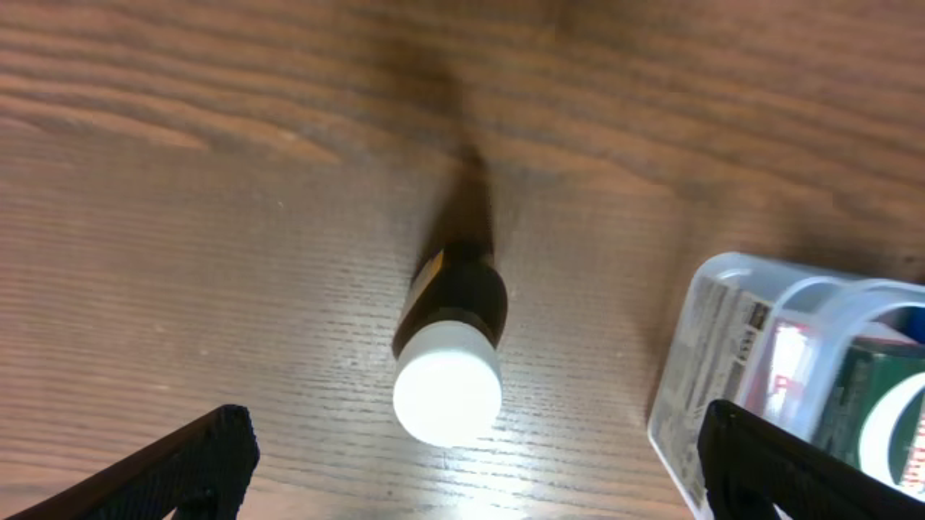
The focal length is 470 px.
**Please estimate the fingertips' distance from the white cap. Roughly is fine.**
3 cm

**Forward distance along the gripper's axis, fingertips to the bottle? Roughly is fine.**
4 cm

